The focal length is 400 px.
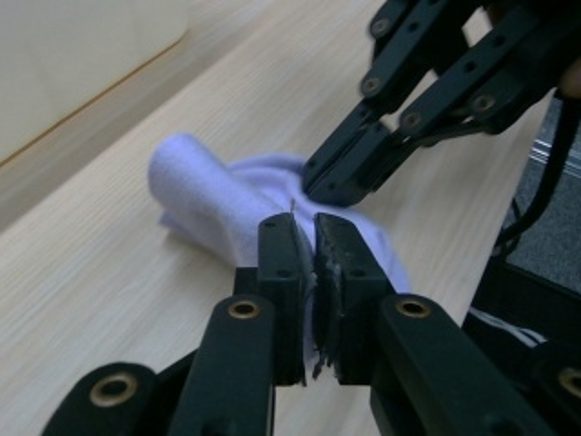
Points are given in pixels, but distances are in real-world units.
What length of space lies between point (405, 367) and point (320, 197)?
10.2 cm

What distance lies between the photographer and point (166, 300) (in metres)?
0.15

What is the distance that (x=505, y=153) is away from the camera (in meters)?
0.22

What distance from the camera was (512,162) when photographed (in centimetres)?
21.4

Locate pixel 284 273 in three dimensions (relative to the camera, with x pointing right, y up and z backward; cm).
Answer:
(-0.1, -1.0, -7.3)

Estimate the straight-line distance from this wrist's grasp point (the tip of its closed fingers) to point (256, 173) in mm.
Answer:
50

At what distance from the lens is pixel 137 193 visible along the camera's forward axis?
178mm

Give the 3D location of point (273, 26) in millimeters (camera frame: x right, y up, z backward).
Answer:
(-12, 127, -260)

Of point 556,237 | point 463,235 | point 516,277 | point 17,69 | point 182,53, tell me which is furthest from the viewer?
point 556,237

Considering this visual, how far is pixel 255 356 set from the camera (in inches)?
2.17

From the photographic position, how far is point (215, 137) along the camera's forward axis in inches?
7.94

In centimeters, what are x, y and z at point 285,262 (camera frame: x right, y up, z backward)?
(-0.1, -0.9, -7.7)

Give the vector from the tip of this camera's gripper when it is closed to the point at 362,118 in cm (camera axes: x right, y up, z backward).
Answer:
(2.2, 4.4, -3.5)

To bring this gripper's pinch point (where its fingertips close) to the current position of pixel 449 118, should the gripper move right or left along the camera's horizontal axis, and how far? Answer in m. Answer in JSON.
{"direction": "right", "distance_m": 0.049}

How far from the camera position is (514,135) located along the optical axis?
0.23 m

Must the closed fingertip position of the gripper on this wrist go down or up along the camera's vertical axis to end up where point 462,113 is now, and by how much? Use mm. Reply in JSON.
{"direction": "up", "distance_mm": 42}

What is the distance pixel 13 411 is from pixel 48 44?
0.14 metres

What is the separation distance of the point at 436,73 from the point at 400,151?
1.56 inches

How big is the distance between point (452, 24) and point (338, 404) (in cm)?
14.3

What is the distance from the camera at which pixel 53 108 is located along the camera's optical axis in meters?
0.18

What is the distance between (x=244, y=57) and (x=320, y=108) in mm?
61

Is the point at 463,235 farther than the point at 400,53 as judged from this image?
Yes

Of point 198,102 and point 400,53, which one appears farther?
point 198,102

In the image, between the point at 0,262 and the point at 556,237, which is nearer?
the point at 0,262

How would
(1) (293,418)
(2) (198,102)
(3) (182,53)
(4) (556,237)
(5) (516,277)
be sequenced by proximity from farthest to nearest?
(4) (556,237) → (5) (516,277) → (3) (182,53) → (2) (198,102) → (1) (293,418)

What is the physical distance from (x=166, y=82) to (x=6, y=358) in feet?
0.51

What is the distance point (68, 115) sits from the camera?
0.19 m
